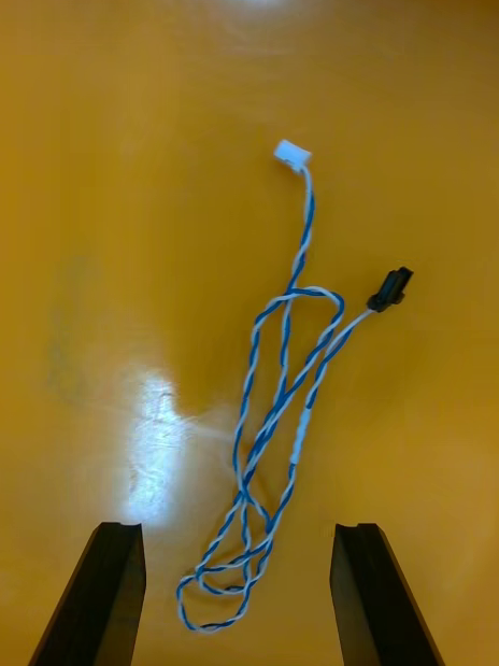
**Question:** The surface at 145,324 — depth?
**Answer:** Maybe 125 mm.

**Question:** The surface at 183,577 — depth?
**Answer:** Maybe 157 mm.

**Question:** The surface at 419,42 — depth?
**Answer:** Maybe 100 mm.

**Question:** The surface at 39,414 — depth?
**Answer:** Maybe 137 mm.

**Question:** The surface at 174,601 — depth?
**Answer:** Maybe 161 mm.

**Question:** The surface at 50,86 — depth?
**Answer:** Maybe 106 mm.

